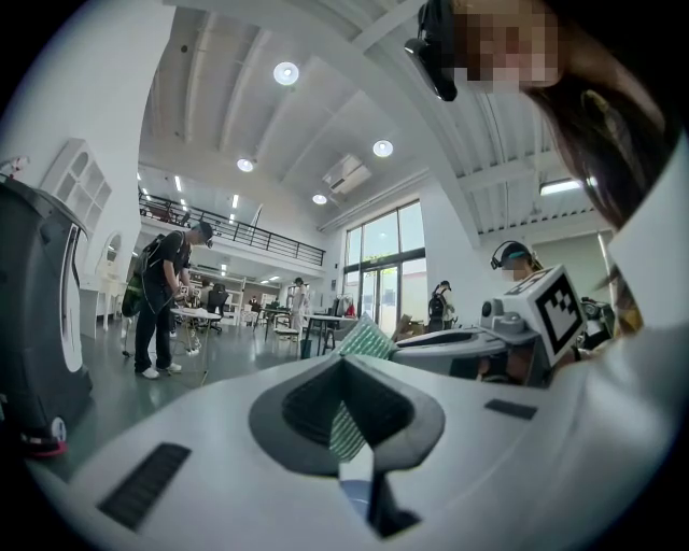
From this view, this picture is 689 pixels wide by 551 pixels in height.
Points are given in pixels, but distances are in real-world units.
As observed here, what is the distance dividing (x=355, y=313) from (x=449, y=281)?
3181 millimetres

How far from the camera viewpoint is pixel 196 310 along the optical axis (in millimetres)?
1103

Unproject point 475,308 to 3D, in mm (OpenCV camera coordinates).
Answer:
(2696, 688, 2666)

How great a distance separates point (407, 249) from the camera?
454.9 cm

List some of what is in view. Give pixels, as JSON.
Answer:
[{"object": "pale blue round plate", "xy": [354, 503]}, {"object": "green mesh scrubber", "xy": [364, 340]}]

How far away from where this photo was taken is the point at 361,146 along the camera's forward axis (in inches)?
161.63

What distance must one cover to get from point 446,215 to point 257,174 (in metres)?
6.625

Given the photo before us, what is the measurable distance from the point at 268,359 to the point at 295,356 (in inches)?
19.90

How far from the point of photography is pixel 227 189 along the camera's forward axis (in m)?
4.876

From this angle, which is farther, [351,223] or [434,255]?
[351,223]

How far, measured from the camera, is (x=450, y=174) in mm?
1498

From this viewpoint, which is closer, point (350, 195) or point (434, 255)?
point (434, 255)

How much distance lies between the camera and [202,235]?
131.6 centimetres

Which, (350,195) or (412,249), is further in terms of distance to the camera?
(350,195)

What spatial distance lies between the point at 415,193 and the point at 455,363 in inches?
205.35

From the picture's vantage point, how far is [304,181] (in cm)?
581.7

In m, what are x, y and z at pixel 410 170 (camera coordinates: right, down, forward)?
(2.058, -3.047, 4.071)

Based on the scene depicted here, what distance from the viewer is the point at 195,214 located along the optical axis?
4.199m
